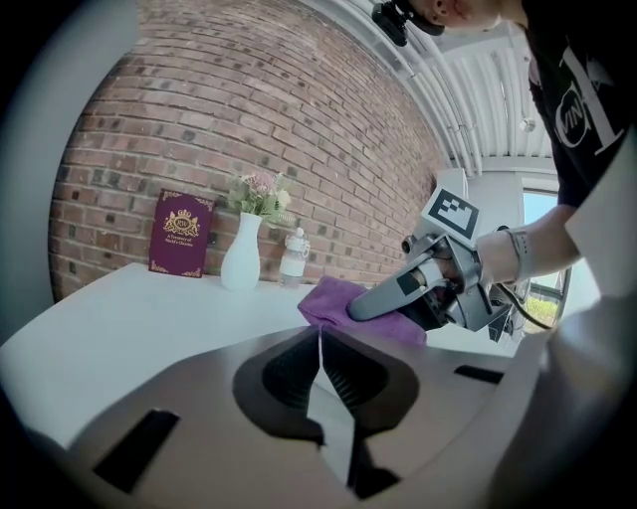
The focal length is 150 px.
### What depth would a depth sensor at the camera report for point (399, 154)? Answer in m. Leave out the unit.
0.856

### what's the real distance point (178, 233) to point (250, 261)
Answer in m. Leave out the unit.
0.216

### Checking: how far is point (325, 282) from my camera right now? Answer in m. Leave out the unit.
0.190

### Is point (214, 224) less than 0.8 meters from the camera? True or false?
true

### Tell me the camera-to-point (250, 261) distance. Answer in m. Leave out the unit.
0.370

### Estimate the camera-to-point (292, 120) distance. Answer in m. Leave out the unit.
0.461

